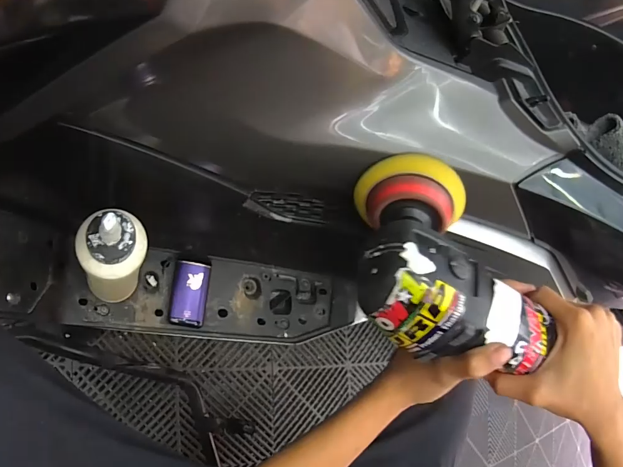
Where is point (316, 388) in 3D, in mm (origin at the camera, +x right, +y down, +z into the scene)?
(16, 334, 791)

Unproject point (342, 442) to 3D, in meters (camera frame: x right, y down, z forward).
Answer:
(0.030, 0.177, 0.295)

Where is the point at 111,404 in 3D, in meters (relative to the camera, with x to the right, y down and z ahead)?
(-0.349, 0.295, 0.562)

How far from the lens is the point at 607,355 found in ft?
0.781

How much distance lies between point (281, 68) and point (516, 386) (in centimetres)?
30.1

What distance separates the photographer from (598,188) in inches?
12.17

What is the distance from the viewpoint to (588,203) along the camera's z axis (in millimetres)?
314

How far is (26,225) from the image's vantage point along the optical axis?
0.309 m

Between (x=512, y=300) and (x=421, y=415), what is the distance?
0.916ft

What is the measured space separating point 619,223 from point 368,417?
0.335m

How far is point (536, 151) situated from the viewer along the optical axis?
30.3cm

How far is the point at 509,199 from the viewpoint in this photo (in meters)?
0.325

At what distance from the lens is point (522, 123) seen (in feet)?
0.977

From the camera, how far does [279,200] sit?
1.226 ft

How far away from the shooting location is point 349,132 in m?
0.291
